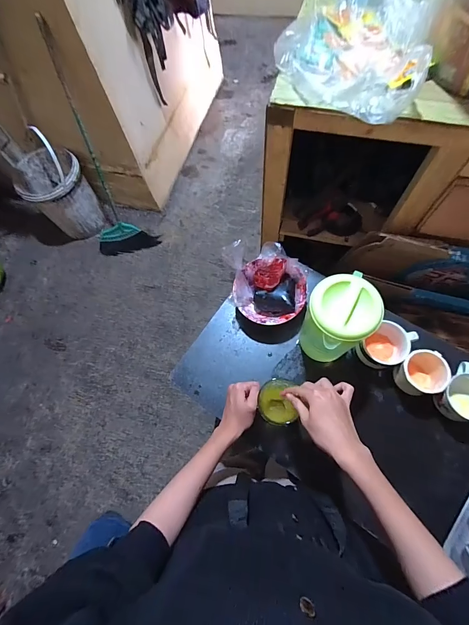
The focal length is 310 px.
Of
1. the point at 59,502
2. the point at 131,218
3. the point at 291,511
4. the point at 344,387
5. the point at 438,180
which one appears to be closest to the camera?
the point at 291,511

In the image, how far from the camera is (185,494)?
1.404 feet

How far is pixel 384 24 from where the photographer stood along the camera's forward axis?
518 millimetres

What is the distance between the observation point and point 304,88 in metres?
0.49

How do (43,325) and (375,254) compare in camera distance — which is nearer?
(375,254)

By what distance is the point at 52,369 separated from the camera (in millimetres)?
1388

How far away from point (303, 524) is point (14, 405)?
1421 millimetres

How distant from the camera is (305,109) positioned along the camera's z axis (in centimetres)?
49.7

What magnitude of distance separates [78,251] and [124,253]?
262mm

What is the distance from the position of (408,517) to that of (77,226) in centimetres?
170.9

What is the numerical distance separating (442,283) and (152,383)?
44.61 inches

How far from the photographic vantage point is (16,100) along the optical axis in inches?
50.90

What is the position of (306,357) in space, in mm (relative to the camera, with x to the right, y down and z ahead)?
(154, 97, 660)

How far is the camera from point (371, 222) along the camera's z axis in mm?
815

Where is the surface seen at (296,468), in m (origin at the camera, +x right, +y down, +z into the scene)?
(0.119, 0.300, 0.585)

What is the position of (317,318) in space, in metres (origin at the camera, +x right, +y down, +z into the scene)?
(0.128, 0.009, 0.478)

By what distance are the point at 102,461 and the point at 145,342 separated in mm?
516

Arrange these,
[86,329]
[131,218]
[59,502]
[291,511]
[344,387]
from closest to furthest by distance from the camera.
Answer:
[291,511]
[344,387]
[59,502]
[86,329]
[131,218]

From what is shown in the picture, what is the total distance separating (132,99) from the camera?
1.31 m

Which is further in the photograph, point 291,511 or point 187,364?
point 187,364

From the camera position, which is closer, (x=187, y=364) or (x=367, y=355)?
(x=367, y=355)

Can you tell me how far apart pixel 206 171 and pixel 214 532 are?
1.82m

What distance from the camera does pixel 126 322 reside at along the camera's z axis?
1459mm
